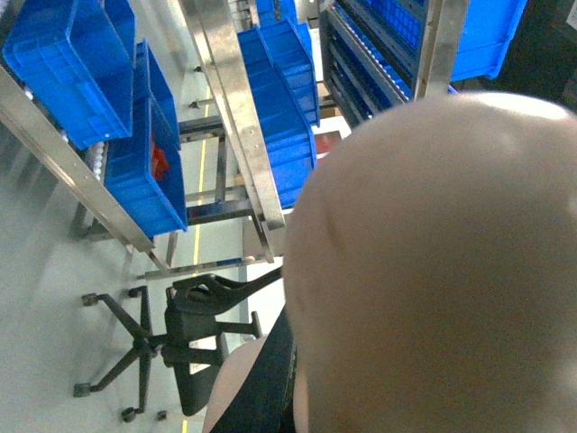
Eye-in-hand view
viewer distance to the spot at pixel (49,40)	0.885 m
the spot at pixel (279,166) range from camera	1.222 m
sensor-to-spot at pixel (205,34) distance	0.854 m
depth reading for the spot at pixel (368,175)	0.062 m
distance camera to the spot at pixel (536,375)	0.050 m
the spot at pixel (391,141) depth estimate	0.061 m
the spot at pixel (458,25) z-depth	1.013 m
